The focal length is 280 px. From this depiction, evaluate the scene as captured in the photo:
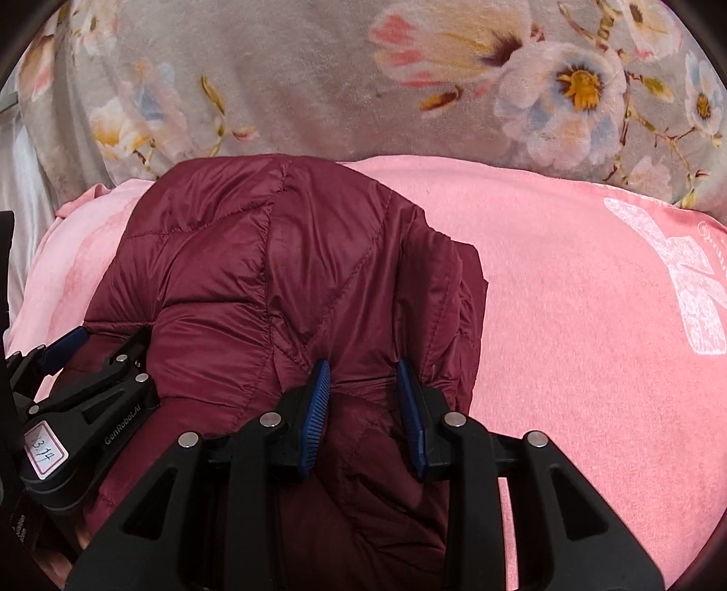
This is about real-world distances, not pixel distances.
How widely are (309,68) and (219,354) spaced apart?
0.998ft

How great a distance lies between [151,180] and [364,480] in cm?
56.3

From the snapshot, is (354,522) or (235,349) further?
(235,349)

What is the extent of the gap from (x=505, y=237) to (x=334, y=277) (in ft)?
0.526

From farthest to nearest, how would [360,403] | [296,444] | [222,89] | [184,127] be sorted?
[184,127] > [222,89] > [360,403] > [296,444]

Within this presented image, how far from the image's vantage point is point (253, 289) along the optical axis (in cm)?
12.5

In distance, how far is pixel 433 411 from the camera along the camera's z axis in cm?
8.1

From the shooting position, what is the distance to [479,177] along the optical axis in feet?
0.888

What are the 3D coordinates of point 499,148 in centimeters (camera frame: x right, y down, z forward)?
(17.9, -19.2, 30.0)

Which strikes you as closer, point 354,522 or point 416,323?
point 354,522

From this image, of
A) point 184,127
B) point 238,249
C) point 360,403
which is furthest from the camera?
point 184,127

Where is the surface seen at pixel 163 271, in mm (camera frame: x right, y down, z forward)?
(-119, -14, 136)

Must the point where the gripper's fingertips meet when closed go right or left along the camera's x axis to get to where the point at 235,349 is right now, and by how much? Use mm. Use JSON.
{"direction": "left", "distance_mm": 61}

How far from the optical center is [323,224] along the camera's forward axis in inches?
5.05

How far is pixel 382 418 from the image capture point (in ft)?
0.330

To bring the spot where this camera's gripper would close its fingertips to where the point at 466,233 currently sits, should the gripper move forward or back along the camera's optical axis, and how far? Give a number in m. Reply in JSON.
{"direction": "forward", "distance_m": 0.086}

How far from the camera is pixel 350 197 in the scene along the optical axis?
0.136 metres

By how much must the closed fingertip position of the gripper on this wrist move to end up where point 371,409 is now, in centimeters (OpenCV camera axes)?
(0.2, 0.9, -2.5)

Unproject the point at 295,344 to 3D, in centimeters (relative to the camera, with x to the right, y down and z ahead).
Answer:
(-3.1, 2.2, 12.4)

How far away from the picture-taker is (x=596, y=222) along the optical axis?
0.726 feet

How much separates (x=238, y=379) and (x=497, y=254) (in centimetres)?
19.3

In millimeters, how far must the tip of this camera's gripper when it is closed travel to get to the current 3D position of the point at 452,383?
42

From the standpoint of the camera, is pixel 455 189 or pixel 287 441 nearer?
pixel 287 441

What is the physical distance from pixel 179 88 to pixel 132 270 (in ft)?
1.012

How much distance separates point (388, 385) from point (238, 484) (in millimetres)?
73

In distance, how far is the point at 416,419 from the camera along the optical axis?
0.078 meters

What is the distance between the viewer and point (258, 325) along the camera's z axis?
0.124 metres
